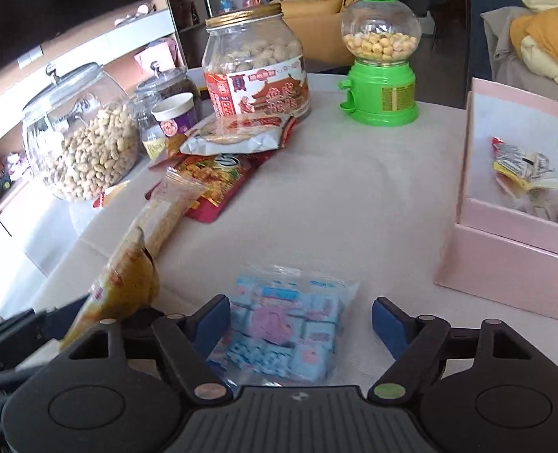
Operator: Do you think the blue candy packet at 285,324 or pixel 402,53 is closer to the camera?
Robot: The blue candy packet at 285,324, by the look of it.
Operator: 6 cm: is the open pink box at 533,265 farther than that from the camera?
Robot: Yes.
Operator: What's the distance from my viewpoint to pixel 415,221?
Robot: I'd say 20 cm.
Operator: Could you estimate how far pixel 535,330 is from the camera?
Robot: 12 cm from the camera.
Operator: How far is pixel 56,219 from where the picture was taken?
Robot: Approximately 56 cm.
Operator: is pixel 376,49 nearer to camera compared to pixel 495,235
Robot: No.
